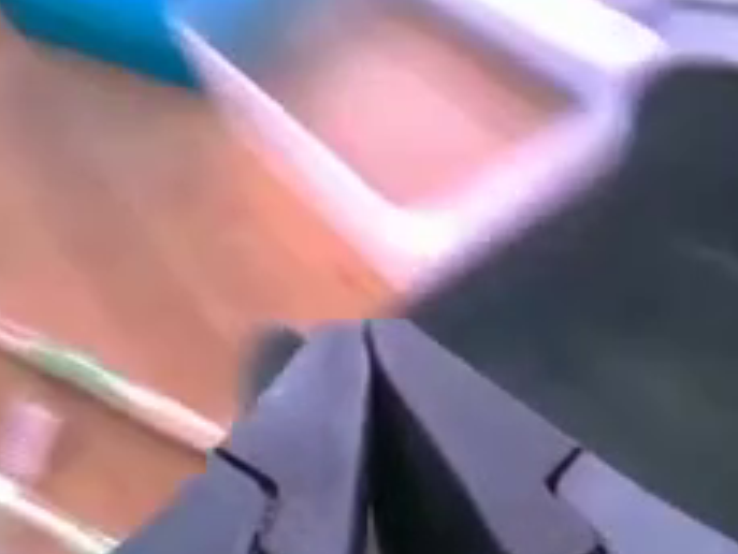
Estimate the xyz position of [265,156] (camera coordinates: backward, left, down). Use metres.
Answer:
(-0.469, 0.047, -0.055)

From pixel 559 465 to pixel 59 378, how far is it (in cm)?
36.0

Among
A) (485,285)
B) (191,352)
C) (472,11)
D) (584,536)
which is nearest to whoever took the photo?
(584,536)

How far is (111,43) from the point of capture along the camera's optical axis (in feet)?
1.72

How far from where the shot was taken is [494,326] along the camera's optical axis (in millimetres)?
372

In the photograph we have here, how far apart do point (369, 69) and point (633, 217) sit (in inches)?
6.66

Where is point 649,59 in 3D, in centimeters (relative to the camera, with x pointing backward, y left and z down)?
(-36.1, -9.4, -7.5)

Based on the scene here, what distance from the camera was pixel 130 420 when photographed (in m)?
0.39

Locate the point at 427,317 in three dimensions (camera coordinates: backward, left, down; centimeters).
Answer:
(-35.1, -1.8, 1.2)

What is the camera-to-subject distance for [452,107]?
1.562 ft

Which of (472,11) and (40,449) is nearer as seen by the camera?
(40,449)

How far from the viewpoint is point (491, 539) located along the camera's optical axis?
6.7cm

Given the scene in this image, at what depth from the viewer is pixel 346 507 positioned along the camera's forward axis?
68 millimetres

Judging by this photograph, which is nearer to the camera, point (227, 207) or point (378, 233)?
point (378, 233)

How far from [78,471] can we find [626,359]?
0.20m

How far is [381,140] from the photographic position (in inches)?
18.57

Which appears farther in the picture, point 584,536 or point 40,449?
point 40,449

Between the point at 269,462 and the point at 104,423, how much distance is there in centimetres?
33.6

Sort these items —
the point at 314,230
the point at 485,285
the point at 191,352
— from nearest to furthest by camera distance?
the point at 485,285, the point at 191,352, the point at 314,230

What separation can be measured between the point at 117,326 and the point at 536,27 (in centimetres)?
21.6

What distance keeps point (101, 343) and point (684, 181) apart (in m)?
0.23

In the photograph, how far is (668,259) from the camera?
39.6cm

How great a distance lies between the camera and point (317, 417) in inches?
3.22
